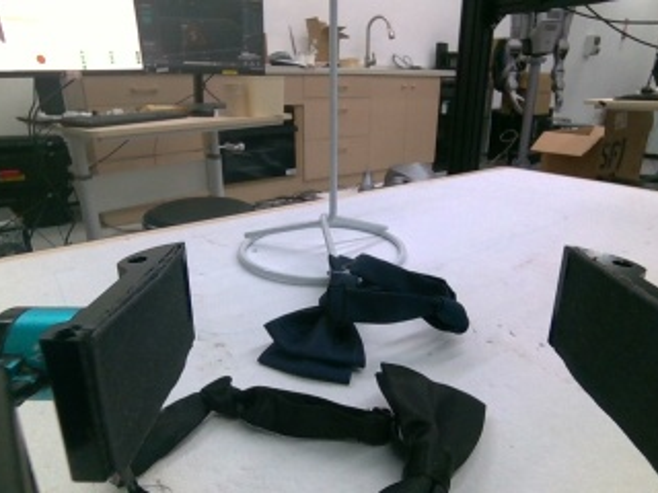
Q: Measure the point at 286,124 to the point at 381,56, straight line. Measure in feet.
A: Around 3.2 feet.
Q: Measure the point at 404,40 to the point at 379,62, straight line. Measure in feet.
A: Around 1.0 feet.
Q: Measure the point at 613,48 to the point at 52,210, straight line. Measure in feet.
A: Around 14.9 feet.
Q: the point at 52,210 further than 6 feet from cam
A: Yes
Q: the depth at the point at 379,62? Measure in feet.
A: 10.9 feet from the camera.
